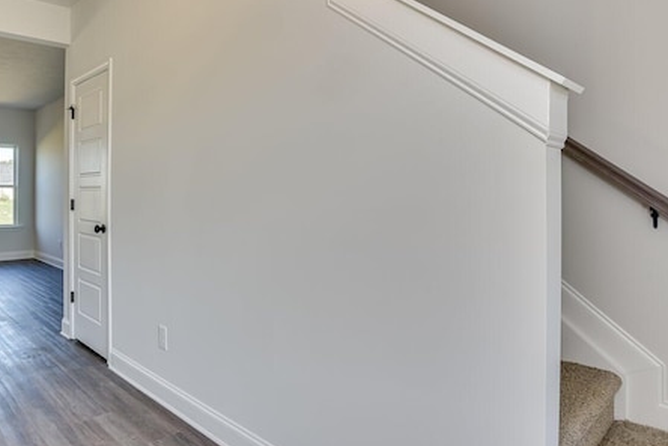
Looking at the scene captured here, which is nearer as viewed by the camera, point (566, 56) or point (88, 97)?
point (566, 56)

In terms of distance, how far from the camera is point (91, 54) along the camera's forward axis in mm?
3203

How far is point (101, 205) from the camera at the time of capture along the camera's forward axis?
3.14 metres

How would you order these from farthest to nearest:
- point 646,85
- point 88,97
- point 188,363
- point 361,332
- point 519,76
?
point 88,97
point 188,363
point 646,85
point 361,332
point 519,76

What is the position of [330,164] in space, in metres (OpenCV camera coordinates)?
(-0.02, -0.22, 1.67)

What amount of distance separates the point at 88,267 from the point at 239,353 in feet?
6.48

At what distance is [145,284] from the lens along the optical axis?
269cm

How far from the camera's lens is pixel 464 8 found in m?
2.30

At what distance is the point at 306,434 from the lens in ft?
5.97

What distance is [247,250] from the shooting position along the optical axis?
1.99m

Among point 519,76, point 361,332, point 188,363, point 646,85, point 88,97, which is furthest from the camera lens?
point 88,97

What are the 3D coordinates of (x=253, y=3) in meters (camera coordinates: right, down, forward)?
(-0.36, -0.97, 1.91)

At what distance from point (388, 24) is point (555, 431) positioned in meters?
1.28

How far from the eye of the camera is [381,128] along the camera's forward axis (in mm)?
1522

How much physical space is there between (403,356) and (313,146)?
2.64ft

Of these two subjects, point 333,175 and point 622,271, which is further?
point 622,271

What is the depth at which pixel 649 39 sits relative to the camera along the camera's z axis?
194 centimetres

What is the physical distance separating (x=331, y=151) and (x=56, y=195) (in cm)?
704

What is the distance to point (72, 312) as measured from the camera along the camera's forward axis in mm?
3589

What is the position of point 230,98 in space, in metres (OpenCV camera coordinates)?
(-0.49, -0.58, 2.03)

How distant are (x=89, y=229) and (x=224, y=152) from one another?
6.22ft

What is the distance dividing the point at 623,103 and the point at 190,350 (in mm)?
2332

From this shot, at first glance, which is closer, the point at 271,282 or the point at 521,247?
the point at 521,247
